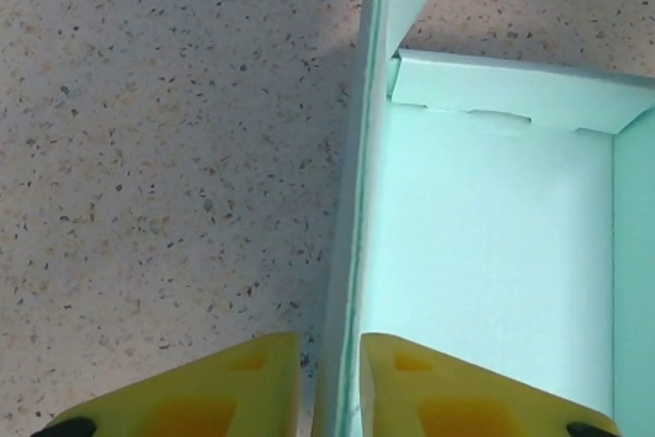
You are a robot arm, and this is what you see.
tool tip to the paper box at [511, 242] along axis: 0.124 meters
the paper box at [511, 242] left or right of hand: Right
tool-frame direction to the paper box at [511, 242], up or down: Down
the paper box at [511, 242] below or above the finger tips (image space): Above
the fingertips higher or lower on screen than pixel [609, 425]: Higher
